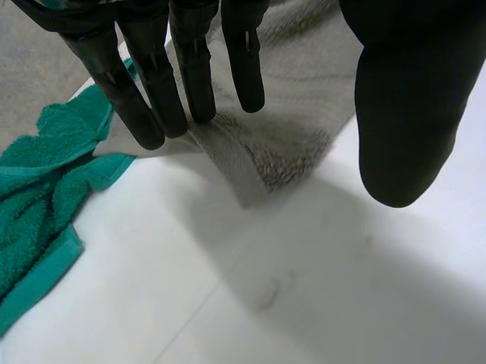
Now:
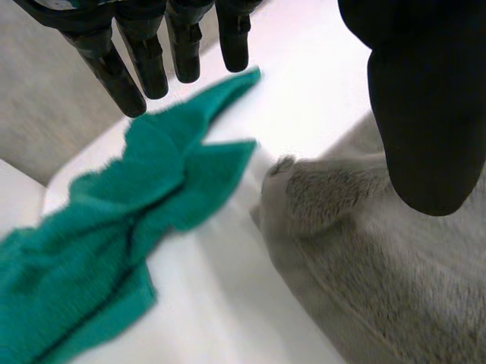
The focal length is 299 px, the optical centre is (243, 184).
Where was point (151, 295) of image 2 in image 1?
[77, 245]
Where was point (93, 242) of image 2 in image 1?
[9, 208]
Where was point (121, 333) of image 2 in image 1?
[54, 285]
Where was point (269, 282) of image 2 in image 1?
[179, 201]
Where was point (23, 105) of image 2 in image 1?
out of view
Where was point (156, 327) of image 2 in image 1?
[85, 269]
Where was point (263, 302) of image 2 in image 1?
[175, 217]
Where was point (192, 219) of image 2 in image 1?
[107, 173]
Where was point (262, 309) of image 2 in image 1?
[174, 223]
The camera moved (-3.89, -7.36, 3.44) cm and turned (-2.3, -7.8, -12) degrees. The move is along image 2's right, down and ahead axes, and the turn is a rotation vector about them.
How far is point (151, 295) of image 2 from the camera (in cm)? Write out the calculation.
In image 1: (77, 245)
Lens distortion: small
With the camera's turn undone = (77, 245) rotated by (2.3, 7.8, 12) degrees = (120, 200)
Shift in y = 200 - 295 = -95 px
Pixels from centre = 200 - 184 = 16 px
Depth = (focal length × move down - pixels from centre × move ahead) / shift = (299 × (-7.36) - 16 × 3.44) / (-95) = (-2200.64 - 55.04) / (-95) = -2255.68 / (-95) = 23.7 cm
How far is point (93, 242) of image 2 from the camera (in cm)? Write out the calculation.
In image 1: (9, 208)
Lens distortion: small
With the camera's turn undone = (9, 208) rotated by (2.3, 7.8, 12) degrees = (70, 154)
Shift in y = 154 - 242 = -88 px
Pixels from centre = 154 - 184 = -30 px
Depth = (focal length × move down - pixels from centre × move ahead) / shift = (299 × (-7.36) - (-30) × 3.44) / (-88) = (-2200.64 - (-103.2)) / (-88) = -2097.44 / (-88) = 23.8 cm
